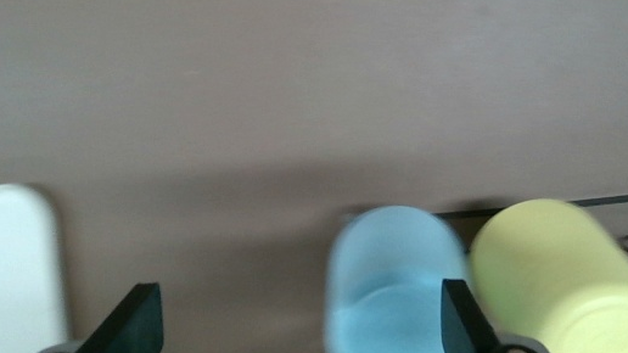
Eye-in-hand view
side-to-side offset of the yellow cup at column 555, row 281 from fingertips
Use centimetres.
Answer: right by 10.2 cm
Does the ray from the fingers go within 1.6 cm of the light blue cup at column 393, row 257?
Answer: no
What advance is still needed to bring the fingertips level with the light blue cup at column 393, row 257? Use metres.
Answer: 0.035 m
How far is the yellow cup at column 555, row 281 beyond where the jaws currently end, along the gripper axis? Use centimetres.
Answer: 2.9 cm
